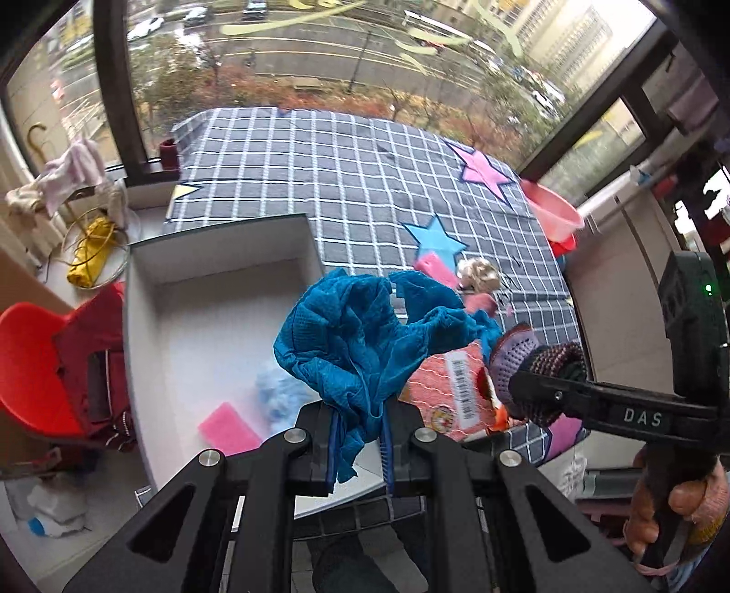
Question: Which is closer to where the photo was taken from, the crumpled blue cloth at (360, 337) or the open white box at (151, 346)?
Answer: crumpled blue cloth

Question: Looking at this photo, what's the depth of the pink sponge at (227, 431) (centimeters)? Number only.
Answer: 25.2

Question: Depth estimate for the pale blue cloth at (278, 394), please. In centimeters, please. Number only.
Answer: 26.3

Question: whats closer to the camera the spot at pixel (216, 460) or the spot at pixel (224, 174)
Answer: spot at pixel (216, 460)

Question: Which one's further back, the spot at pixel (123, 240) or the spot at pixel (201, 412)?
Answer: spot at pixel (123, 240)

